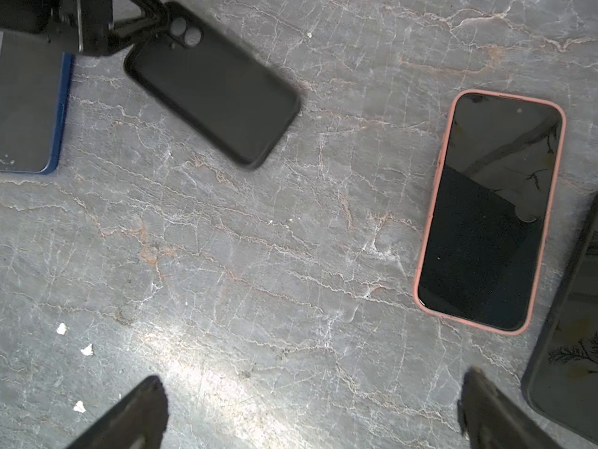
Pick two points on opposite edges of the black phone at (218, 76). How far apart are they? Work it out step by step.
Actual span ≈ 7.3 cm
Edges: (185, 120), (240, 48)
Apparent span = √((240 - 185)² + (120 - 48)²) = 91 px
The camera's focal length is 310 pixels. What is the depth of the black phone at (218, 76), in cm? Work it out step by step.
Distance = focal length × actual span / apparent span = 310 × 7.3 / 91 = 24.9 cm
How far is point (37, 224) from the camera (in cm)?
27.5
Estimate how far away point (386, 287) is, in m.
0.228
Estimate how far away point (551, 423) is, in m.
0.203
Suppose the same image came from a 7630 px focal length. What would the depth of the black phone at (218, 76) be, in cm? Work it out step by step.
Distance = focal length × actual span / apparent span = 7630 × 7.3 / 91 = 612.1 cm
